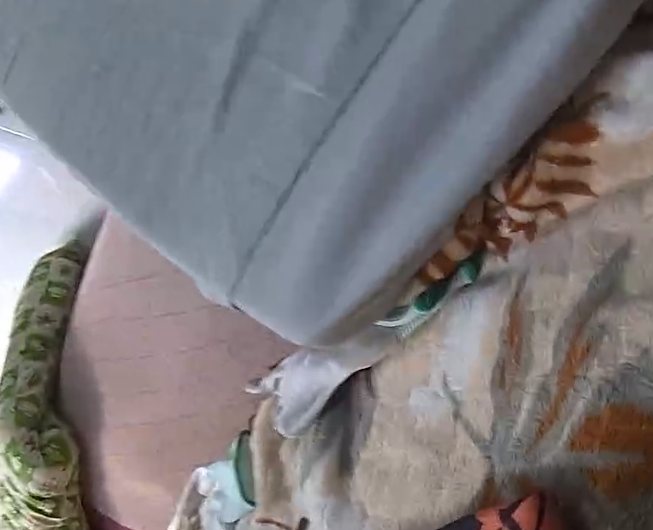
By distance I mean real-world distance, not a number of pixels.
I want to know how far point (160,465) is from point (571,162).
Answer: 46.3 cm
I'm checking: point (121,371) further than 30 cm from the camera? (Y/N)
Answer: Y
How far away does point (530,191) sit from the point where this was shot?
Answer: 23.0 cm
